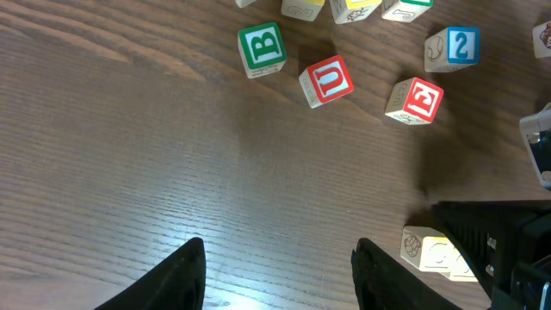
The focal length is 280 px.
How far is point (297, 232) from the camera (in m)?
0.249
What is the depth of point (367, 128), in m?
0.254
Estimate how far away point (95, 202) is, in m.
0.225
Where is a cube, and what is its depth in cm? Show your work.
Pixel: (263, 52)
Endpoints: (255, 27), (269, 73)
Apparent size = sqrt((269 - 255)^2 + (73 - 27)^2) = 48 px
Physical size: about 3.5 cm
Distance = focal length * physical size / apparent size = 280 * 3.5 / 48 = 20.4 cm
